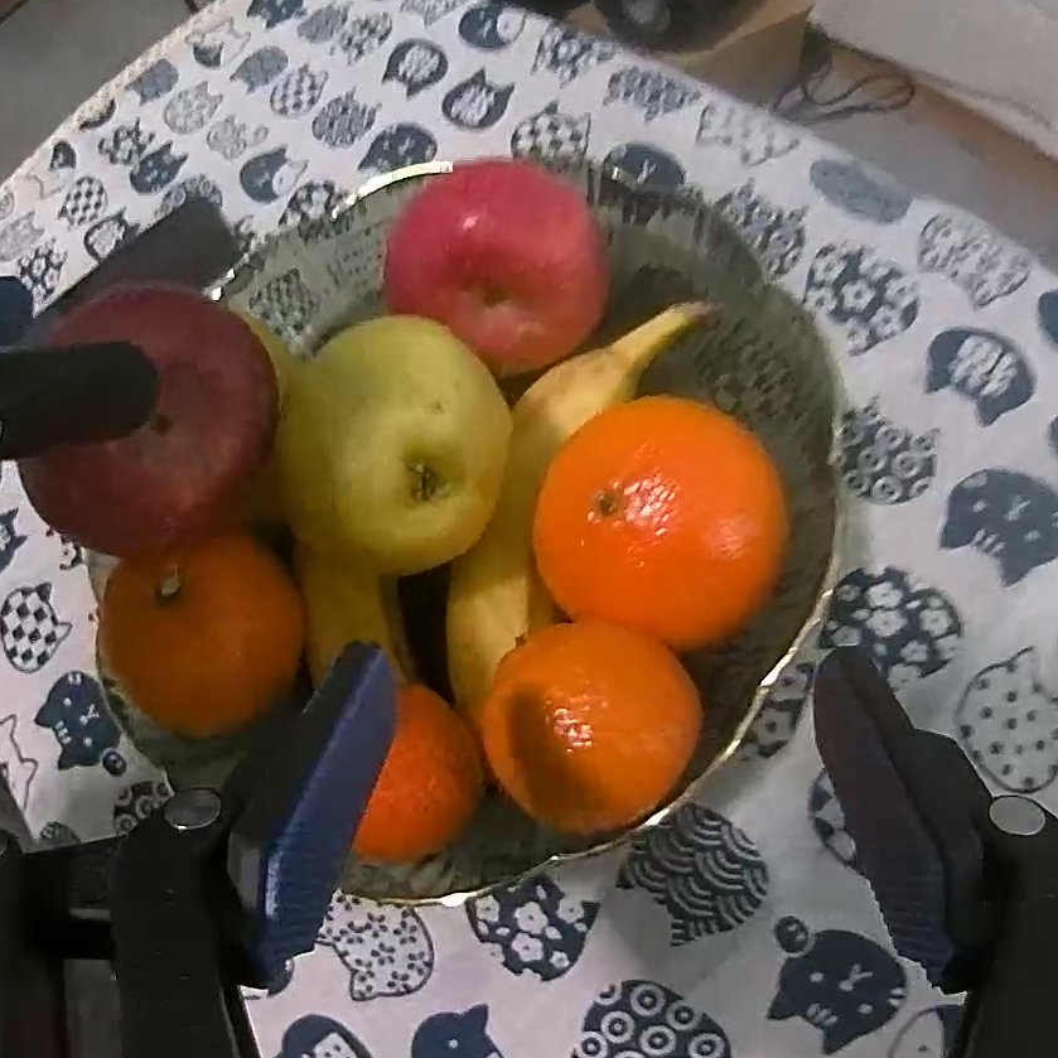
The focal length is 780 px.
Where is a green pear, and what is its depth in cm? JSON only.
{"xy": [396, 444], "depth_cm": 16.8}
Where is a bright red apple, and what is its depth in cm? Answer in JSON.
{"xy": [497, 267], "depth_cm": 22.1}
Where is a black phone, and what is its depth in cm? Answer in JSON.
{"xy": [169, 249], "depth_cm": 33.4}
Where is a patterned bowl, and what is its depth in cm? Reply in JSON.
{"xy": [806, 394], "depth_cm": 20.4}
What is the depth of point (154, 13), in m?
1.30
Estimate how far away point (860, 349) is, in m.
0.25
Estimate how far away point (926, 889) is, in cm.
6.9
